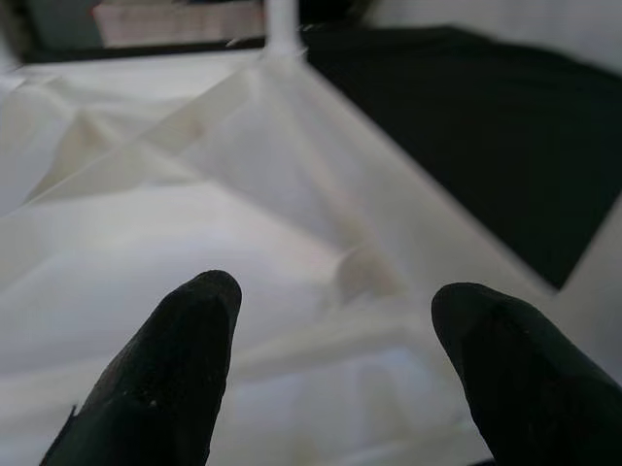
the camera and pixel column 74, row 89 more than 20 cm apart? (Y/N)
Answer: Y.
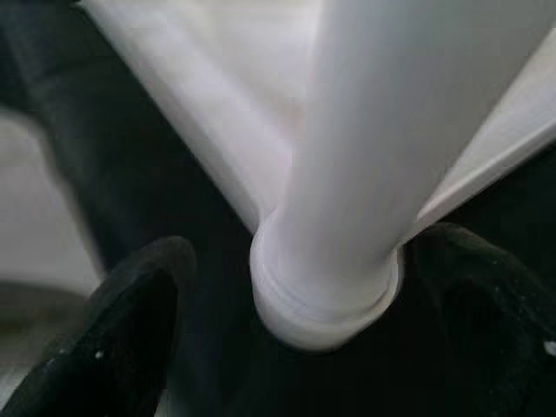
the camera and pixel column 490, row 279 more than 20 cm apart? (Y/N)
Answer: N.
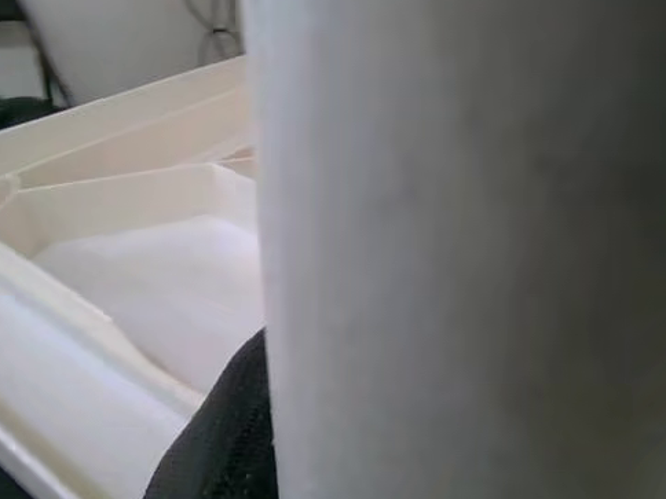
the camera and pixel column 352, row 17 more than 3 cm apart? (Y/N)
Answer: Y.
